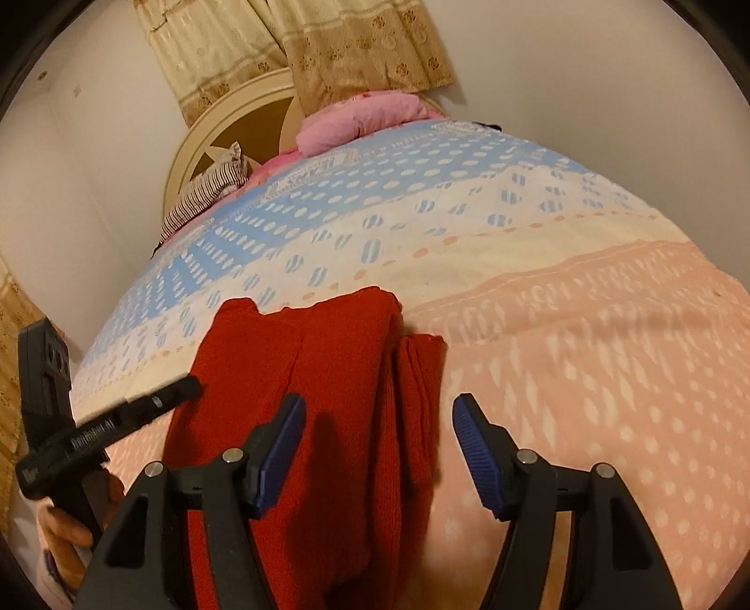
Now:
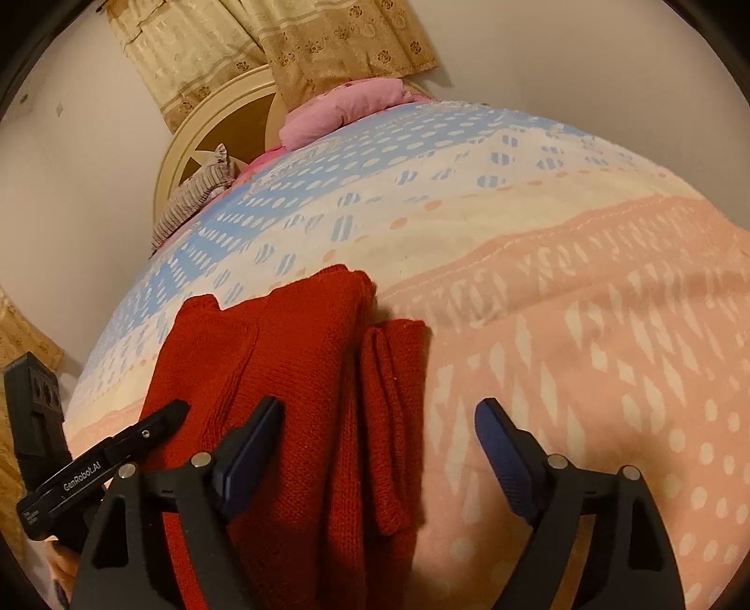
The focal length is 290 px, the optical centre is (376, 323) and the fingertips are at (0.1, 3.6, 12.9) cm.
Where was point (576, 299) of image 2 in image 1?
[556, 327]
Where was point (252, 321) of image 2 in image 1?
[295, 328]
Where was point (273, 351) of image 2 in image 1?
[315, 355]
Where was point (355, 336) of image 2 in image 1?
[386, 344]
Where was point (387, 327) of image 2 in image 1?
[414, 338]
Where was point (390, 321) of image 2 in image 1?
[415, 335]
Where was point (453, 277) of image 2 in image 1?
[465, 303]
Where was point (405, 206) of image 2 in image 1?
[426, 238]
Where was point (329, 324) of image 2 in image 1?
[366, 333]
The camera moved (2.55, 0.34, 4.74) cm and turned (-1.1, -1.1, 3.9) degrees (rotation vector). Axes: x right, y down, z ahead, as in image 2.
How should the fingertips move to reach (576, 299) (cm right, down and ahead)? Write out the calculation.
In image 1: (556, 327)
Lens distortion: too large to triangulate
Depth by eye ≈ 11.9 cm
Right of the camera ≈ 10.0 cm
Down from the camera ≈ -1.2 cm
Offset = (right, down, depth) − fingertips = (10.0, -1.2, 11.9) − (0.1, 3.6, 12.9) = (9.9, -4.8, -1.0) cm
Between the fingers? no
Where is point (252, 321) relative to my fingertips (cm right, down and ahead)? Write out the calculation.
In image 1: (295, 328)
Lens distortion: too large to triangulate
Depth by eye ≈ 15.6 cm
Right of the camera ≈ -7.1 cm
Down from the camera ≈ -0.1 cm
Offset = (right, down, depth) − fingertips = (-7.1, -0.1, 15.6) − (0.1, 3.6, 12.9) = (-7.2, -3.7, 2.7) cm
Between the fingers? no
